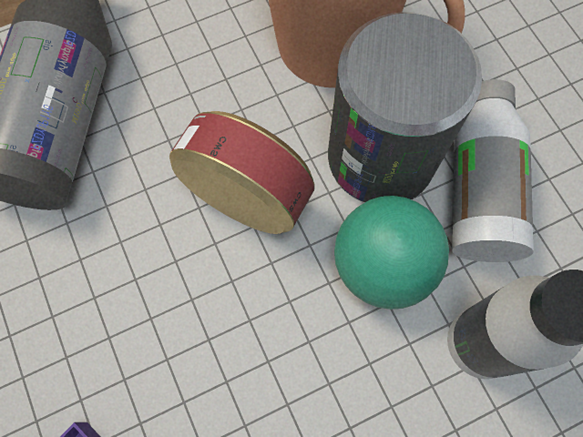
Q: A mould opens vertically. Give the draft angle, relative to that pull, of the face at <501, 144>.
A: Approximately 86 degrees
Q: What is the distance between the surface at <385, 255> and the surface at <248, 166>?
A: Approximately 3 inches
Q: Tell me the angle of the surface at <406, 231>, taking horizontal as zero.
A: Approximately 9 degrees
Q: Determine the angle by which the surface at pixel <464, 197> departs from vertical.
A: Approximately 28 degrees
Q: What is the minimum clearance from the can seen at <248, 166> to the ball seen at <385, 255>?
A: Approximately 1 inch
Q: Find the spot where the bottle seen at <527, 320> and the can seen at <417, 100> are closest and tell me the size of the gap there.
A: Approximately 3 inches
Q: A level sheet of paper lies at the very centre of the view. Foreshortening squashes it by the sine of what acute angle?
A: Approximately 71 degrees
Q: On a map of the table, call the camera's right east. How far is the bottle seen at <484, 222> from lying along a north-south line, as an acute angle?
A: Approximately 7 degrees
